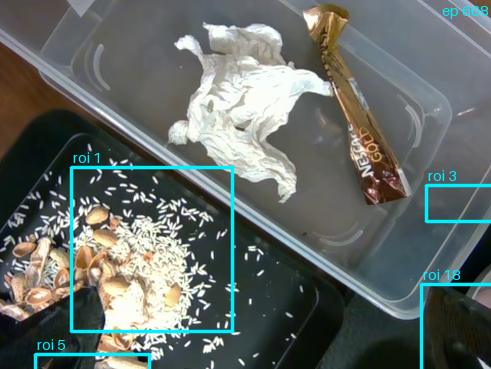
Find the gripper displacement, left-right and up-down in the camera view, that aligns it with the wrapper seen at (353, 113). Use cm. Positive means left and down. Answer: -7, -1
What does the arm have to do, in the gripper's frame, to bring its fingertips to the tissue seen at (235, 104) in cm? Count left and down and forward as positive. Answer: 2, -2, 18
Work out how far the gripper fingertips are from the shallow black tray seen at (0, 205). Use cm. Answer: 26
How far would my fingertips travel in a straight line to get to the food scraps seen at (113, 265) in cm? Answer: 21
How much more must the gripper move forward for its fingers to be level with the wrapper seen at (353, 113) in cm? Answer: 20
